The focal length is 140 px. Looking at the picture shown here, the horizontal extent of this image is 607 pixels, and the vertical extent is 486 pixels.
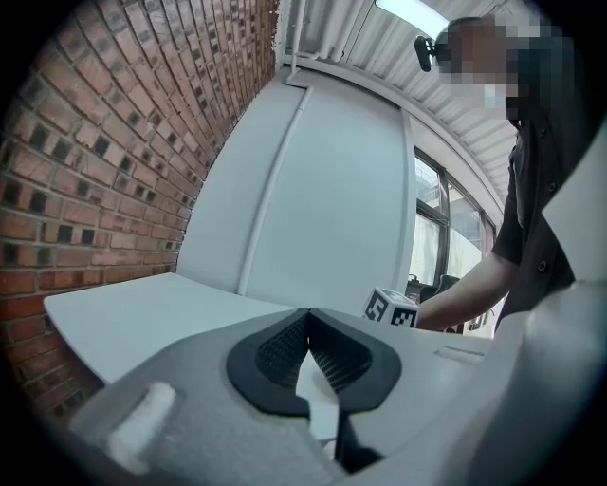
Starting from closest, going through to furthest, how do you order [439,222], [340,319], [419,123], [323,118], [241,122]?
1. [340,319]
2. [241,122]
3. [323,118]
4. [419,123]
5. [439,222]

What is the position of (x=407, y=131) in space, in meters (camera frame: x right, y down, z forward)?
(0.960, -1.008, 1.009)

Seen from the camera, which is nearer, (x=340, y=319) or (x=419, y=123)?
(x=340, y=319)

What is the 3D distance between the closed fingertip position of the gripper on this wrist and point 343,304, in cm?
75.8

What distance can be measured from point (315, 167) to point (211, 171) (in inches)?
24.55

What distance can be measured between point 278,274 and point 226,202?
0.479m

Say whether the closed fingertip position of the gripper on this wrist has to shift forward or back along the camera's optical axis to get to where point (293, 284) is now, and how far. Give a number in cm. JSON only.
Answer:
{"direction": "forward", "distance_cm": 62.0}

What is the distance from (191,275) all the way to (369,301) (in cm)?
83.3

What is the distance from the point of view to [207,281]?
0.649 m

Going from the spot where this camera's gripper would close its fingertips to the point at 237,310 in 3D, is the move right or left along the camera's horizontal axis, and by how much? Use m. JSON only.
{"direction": "left", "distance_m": 0.272}

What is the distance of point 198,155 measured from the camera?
1.874 ft

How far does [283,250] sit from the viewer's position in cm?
73.8

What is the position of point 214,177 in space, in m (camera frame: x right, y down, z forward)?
(-0.526, -0.351, 0.714)

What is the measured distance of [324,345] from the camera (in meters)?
0.081

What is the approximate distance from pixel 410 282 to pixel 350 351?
1.552 metres

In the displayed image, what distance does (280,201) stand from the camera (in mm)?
761

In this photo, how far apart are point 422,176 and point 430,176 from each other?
191mm

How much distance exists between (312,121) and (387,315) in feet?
3.814

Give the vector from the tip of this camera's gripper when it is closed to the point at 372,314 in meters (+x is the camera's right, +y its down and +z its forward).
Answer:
(0.110, 0.084, 0.115)

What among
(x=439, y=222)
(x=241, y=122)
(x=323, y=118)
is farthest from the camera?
(x=439, y=222)

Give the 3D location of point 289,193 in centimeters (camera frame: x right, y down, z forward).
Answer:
(-9.0, -24.7, 77.4)

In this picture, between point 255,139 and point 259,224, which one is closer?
point 259,224

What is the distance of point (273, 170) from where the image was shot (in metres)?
0.755

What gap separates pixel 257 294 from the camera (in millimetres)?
693

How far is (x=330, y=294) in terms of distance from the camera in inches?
29.75

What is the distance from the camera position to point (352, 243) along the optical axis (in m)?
0.806

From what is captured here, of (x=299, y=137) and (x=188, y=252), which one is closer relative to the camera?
(x=188, y=252)
